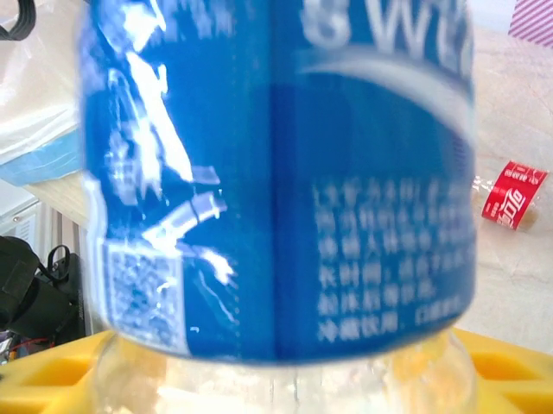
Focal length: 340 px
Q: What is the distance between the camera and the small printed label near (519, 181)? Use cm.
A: 29.8
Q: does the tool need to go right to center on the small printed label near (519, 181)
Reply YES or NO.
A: YES
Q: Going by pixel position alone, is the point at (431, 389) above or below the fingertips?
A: below
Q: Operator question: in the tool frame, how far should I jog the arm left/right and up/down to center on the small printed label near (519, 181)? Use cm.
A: 21.7 right and 3.8 down
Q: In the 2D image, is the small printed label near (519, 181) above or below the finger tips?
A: above
